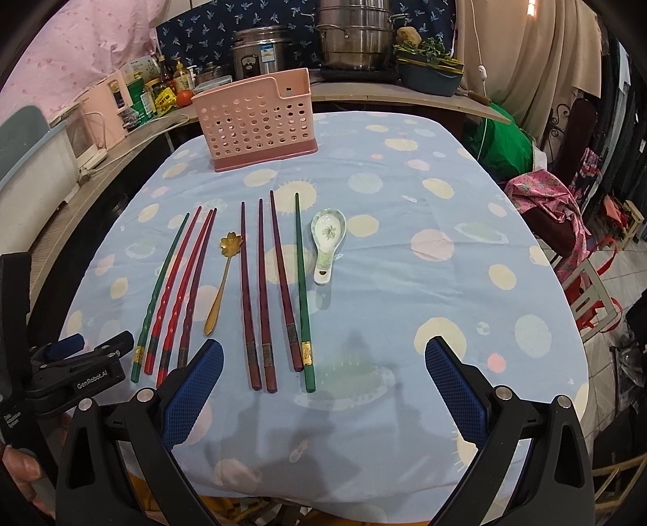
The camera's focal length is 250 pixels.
Operator: Let me know whether the green bag near 505,146 is farther from the camera than 50 cm. True or false?
Robot: True
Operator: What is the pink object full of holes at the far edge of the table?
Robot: A plastic basket
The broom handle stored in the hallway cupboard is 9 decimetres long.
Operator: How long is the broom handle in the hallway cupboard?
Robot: The broom handle is 9 decimetres long.
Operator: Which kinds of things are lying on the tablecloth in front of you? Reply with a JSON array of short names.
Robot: ["chopsticks", "gold spoon", "white spoon", "pink basket"]
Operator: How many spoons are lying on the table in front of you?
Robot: There are two spoons on the table.
Operator: How much distance lies between the white ceramic spoon near 327,242 and the green bag near 505,146, point to point? (Unit: cm) Round it.
Robot: 90
